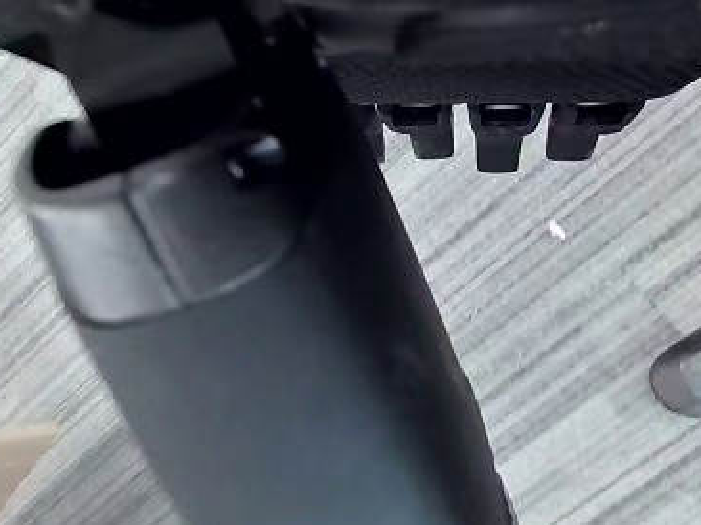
From the viewpoint of this shot, is the spot at pixel (502, 46) under 0.02 meters away? Answer: No.
What's the depth of the spot at pixel (512, 188) in this frame? [m] Answer: 0.606
Distance of the spot at pixel (512, 188) relative to the spot at pixel (502, 46)? [m] Answer: 0.572
Report the point-to-point distance between the spot at pixel (552, 405) and the spot at pixel (439, 324). [m] Answer: 0.575
Please verify whether the lens is less than 1 meter from the spot at pixel (552, 405). Answer: Yes.
If I'm looking through this camera, how far away is the spot at pixel (675, 104)? [m] Answer: 0.538
How far away from the viewer does the spot at pixel (588, 273) sit? [m] Answer: 0.572
The spot at pixel (642, 179) or the spot at pixel (439, 324), which one's closer? Answer: spot at pixel (439, 324)
